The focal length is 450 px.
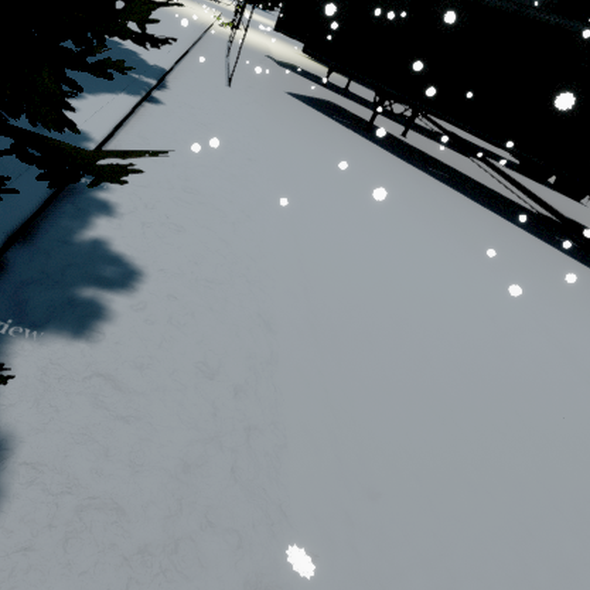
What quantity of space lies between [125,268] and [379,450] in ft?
8.54

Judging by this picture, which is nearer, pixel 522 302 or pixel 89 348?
pixel 89 348

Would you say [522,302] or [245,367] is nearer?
[245,367]

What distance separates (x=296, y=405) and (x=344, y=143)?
9.79 meters

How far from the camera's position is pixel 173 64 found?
11.0 meters

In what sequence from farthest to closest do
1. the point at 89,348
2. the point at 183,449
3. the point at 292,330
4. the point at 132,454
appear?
the point at 292,330, the point at 89,348, the point at 183,449, the point at 132,454

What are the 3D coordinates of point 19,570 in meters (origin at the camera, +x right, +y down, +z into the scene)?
(-1.23, 1.22, 1.95)

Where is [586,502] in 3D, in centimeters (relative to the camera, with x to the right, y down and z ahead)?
(237, 170, 423)

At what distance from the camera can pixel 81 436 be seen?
2.55 meters

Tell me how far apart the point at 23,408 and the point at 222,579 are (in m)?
1.45

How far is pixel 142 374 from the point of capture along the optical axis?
10.1ft

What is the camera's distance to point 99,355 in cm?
305

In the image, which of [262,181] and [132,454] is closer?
[132,454]

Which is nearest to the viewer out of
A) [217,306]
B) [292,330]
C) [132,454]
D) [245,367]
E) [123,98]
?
[132,454]

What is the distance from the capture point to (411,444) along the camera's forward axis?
12.7ft

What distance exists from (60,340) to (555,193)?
17.3 metres

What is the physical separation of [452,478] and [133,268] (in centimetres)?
313

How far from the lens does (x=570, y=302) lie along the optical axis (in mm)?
8382

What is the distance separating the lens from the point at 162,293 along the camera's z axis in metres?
3.86

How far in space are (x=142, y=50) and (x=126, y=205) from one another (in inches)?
339

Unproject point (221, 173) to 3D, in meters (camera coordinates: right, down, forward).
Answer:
(-1.14, -1.87, 6.72)

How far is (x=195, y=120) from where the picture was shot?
834cm

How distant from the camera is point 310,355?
13.9ft
